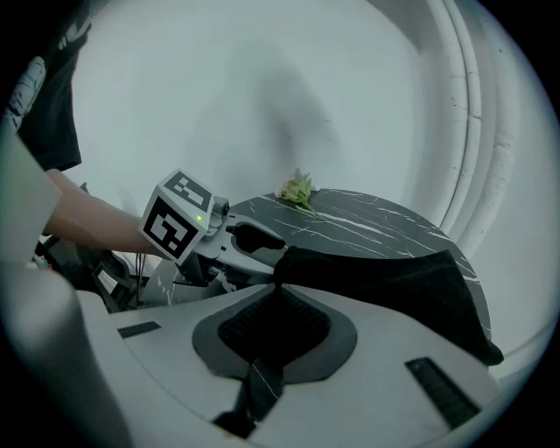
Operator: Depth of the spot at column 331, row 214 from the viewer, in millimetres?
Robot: approximately 378 mm
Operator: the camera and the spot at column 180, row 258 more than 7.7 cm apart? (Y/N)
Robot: Y
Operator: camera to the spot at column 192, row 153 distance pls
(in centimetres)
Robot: approximately 46 cm
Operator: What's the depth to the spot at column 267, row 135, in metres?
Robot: approximately 0.46 m
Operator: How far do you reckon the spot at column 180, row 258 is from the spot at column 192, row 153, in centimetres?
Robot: approximately 54 cm
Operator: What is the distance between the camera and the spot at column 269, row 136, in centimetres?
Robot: approximately 46 cm
